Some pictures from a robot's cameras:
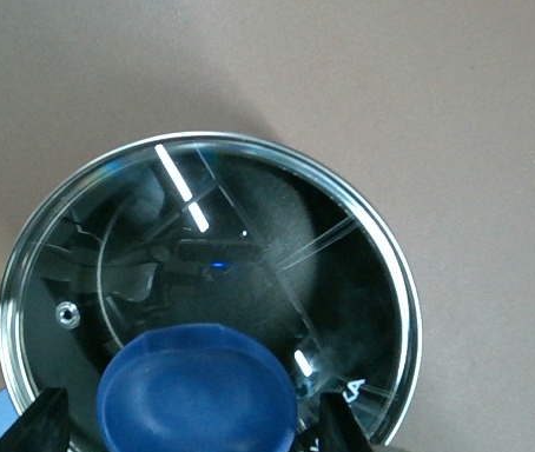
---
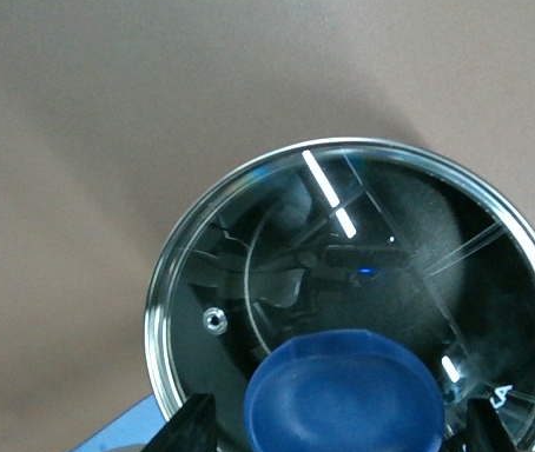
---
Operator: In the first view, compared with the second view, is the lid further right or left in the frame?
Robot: left
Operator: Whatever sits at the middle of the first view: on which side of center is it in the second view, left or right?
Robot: right
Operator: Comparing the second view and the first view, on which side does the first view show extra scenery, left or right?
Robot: right
